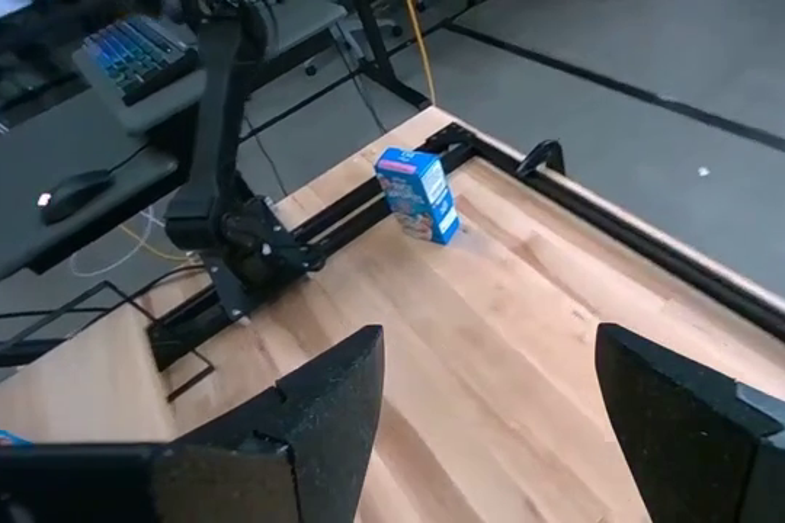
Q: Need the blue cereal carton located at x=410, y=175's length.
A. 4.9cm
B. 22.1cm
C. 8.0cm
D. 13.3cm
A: D
